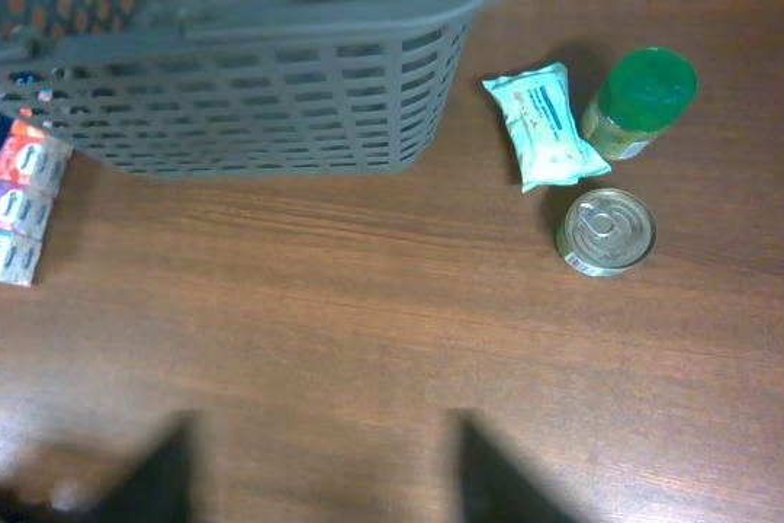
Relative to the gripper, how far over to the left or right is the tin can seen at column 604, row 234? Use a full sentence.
Centering the tool tip on the tin can seen at column 604, row 234 calls for a sideways translation of 0.243m to the right.

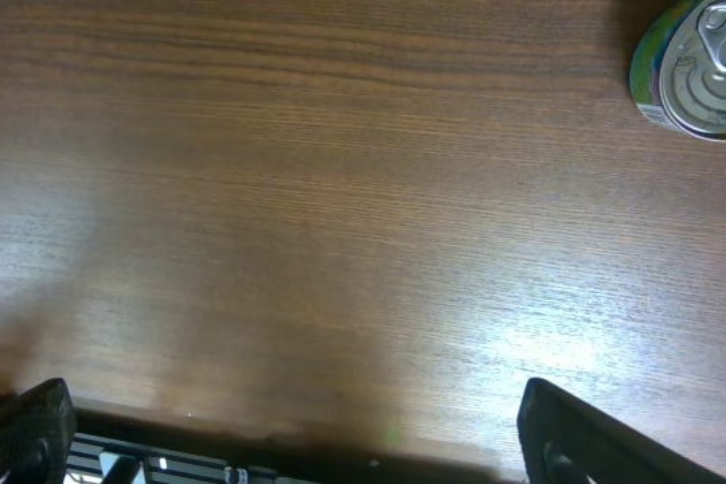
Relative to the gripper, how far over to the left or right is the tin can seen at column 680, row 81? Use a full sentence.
Centering the tool tip on the tin can seen at column 680, row 81 calls for a sideways translation of 0.188m to the right.

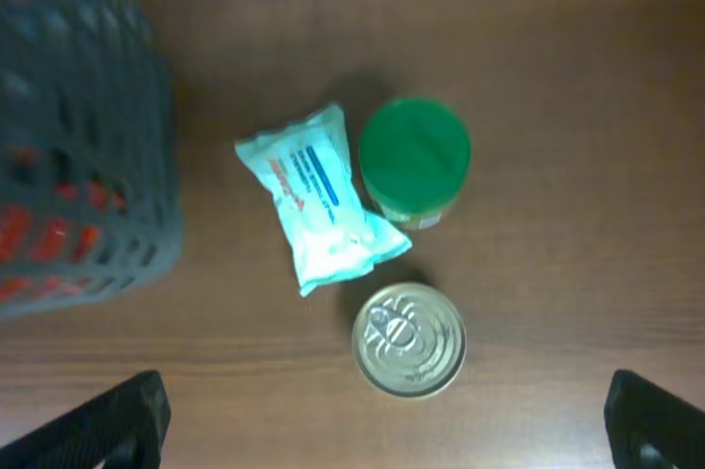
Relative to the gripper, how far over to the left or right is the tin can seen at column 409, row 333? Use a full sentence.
Centering the tool tip on the tin can seen at column 409, row 333 calls for a sideways translation of 0.012m to the right.

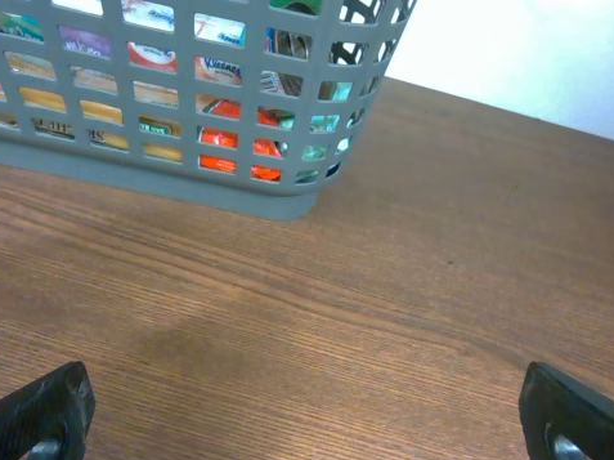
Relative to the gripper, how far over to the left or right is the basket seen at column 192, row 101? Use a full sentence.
Centering the tool tip on the basket seen at column 192, row 101 calls for a sideways translation of 0.071m to the left.

